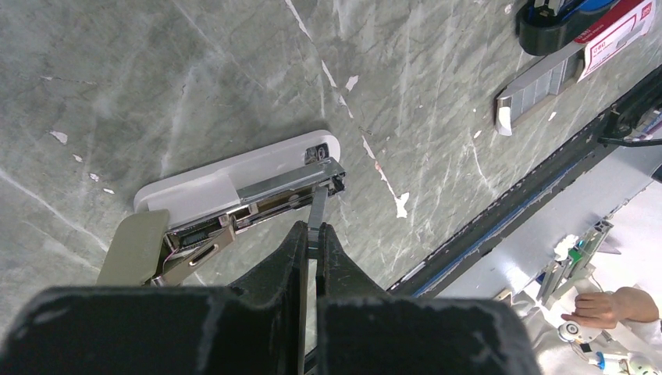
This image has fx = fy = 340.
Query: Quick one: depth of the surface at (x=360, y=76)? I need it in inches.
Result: 7.0 inches
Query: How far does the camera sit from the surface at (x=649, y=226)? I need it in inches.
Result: 65.2 inches
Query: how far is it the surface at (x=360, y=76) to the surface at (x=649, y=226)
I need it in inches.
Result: 85.4 inches
